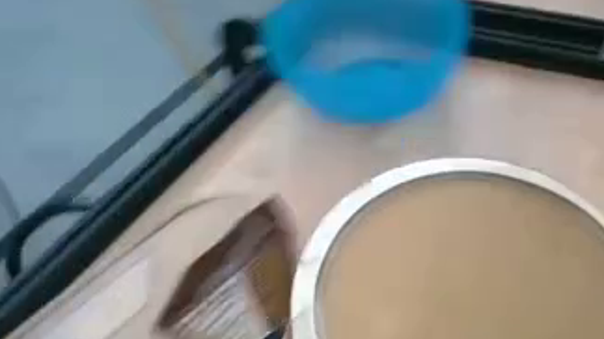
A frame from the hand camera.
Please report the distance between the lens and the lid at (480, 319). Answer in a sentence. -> Its depth is about 8.6 cm.
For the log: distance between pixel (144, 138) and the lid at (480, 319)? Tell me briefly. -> Best guess: 207.2 cm.
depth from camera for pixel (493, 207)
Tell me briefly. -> Roughly 9.7 cm from the viewpoint.
